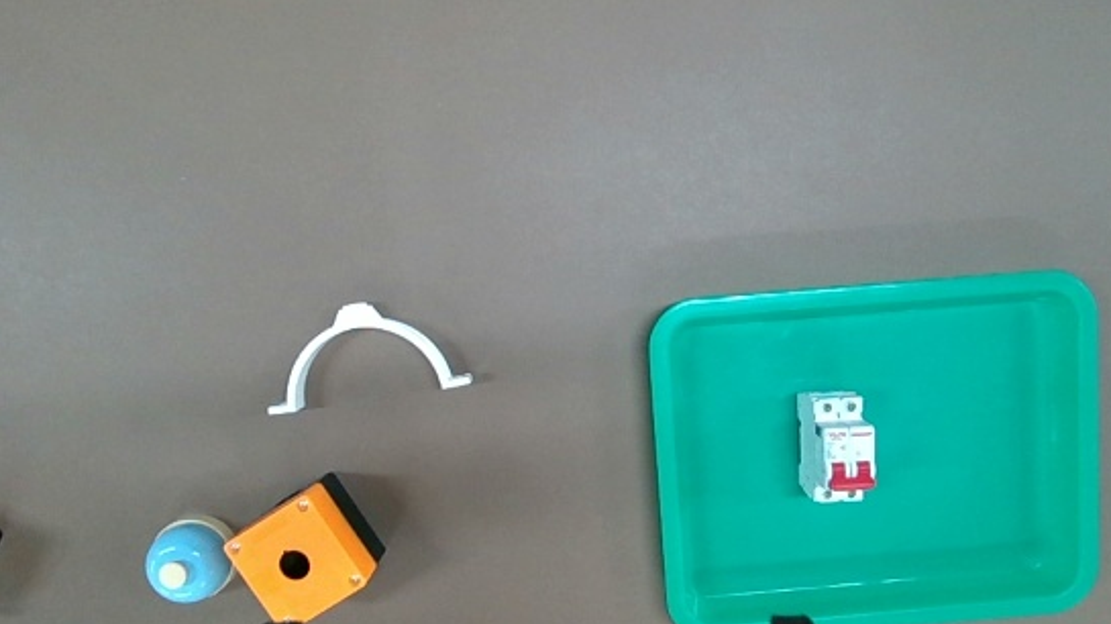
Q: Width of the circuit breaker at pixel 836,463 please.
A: 2 inches
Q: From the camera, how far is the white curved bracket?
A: 23 inches
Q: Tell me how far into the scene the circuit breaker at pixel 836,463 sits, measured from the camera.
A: 21 inches
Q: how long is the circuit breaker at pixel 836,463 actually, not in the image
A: 3 inches
